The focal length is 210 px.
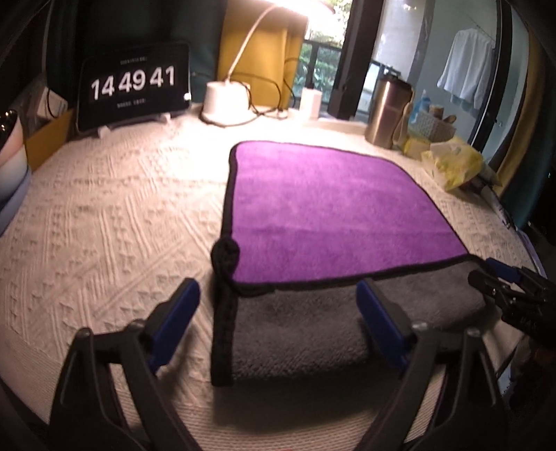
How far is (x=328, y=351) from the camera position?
95mm

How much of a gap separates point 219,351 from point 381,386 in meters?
0.101

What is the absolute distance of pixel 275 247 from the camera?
162mm

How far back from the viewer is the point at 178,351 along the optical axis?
0.320ft

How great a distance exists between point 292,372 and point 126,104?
0.472m

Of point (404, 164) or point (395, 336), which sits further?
point (404, 164)

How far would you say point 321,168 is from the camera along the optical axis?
269 millimetres

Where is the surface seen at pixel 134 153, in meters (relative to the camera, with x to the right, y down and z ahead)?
(-0.201, -0.101, 0.238)

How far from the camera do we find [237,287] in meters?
0.129

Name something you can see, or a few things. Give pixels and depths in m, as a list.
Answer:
- dark clock display (133, 85): 0.277 m
- white-covered tabletop (104, 208): 0.159 m

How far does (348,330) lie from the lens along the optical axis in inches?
4.18

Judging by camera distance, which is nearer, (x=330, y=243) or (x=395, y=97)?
(x=330, y=243)

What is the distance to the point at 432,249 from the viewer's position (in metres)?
0.189

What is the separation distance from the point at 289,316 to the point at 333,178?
0.620 ft

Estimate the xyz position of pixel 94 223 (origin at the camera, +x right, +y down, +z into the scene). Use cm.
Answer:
(-17.1, -0.2, 14.5)

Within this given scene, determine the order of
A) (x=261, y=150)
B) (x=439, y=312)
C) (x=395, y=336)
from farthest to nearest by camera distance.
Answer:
(x=261, y=150) > (x=439, y=312) > (x=395, y=336)

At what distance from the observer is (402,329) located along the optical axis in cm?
6.7

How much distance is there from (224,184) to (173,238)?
0.084 metres
